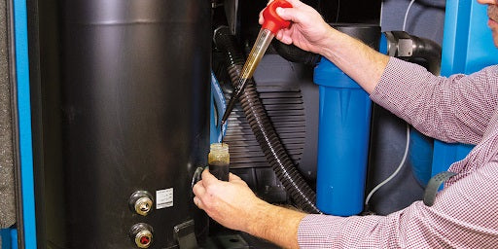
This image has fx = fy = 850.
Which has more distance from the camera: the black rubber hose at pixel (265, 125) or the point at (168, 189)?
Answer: The black rubber hose at pixel (265, 125)
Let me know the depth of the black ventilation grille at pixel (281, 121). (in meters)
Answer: Around 1.98 m
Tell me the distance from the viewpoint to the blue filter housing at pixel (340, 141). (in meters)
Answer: Around 1.77 m
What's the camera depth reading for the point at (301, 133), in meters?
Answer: Around 2.00 m
